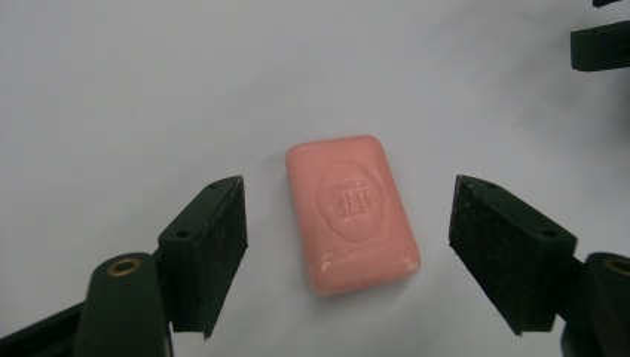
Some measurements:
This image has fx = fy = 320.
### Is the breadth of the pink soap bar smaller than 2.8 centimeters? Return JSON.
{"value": false}

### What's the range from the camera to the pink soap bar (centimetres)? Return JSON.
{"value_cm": 14}

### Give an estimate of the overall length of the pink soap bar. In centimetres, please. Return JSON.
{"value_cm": 8}

